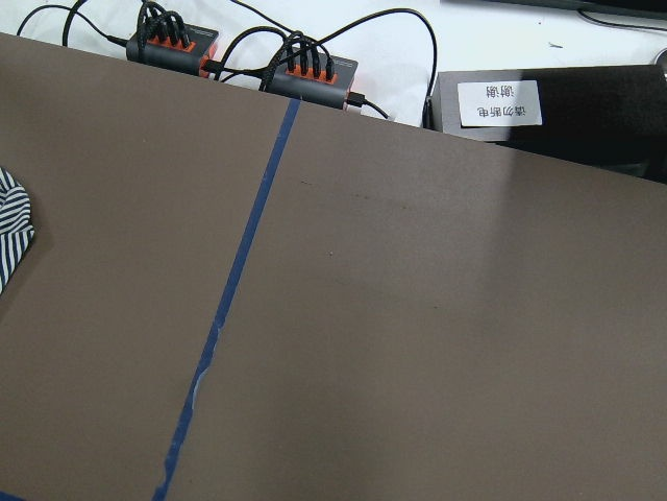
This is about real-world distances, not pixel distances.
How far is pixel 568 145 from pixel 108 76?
46.3cm

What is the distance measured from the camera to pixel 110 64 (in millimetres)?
479

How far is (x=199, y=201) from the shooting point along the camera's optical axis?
44.1 cm

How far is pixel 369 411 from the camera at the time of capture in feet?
1.283

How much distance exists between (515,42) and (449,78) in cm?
14.9

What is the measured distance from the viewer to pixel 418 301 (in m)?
0.411

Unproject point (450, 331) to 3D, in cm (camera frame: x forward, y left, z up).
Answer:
(40.4, -9.7, -6.9)

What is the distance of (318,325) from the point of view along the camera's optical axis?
40.9 centimetres

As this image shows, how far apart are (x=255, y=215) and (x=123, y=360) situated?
167mm

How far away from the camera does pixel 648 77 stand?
48.7 centimetres

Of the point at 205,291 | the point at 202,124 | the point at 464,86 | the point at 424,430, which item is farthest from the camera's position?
the point at 464,86

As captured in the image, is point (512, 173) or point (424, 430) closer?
point (424, 430)

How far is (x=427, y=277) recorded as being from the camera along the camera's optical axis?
41.5 cm

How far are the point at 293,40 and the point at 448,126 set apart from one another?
185 millimetres

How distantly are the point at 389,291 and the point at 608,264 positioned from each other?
0.188 m

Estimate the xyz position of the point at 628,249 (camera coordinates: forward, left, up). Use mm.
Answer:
(414, -253, -1)

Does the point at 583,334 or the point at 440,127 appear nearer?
the point at 583,334

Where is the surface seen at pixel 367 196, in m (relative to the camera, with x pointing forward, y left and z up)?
(0.435, -0.029, 0.047)

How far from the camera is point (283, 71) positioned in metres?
0.547

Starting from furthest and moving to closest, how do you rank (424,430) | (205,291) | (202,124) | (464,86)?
(464,86) > (202,124) > (205,291) > (424,430)

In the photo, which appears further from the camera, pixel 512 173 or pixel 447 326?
pixel 512 173

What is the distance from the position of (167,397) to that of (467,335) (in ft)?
0.837

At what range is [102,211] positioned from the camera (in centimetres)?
44.3
